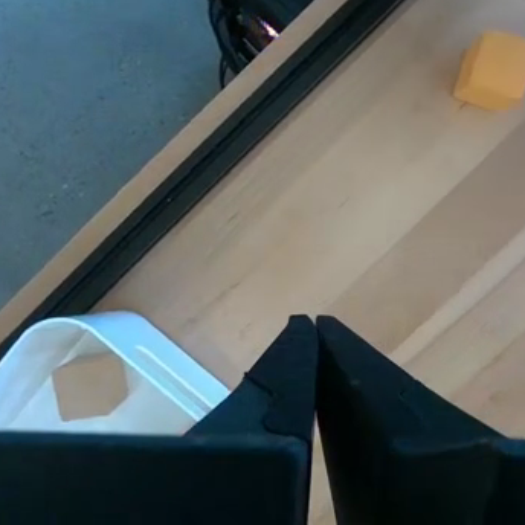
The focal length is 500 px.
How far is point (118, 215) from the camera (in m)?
0.290
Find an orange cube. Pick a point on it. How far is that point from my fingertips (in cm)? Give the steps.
Where the fingertips would meet: pixel (314, 342), depth ≈ 11.0 cm
Orange cube: pixel (495, 69), depth ≈ 26.4 cm
Forward = object depth − fingertip depth = 26.4 − 11.0 = 15.4 cm
Right of the fingertips ≈ 11.2 cm
Down from the fingertips ≈ -11.9 cm
Distance = √(forward² + right² + down²) = √(15.4² + 11.2² + (-11.9)²) = 22.5 cm
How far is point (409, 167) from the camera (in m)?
0.296
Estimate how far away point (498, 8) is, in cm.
29.0
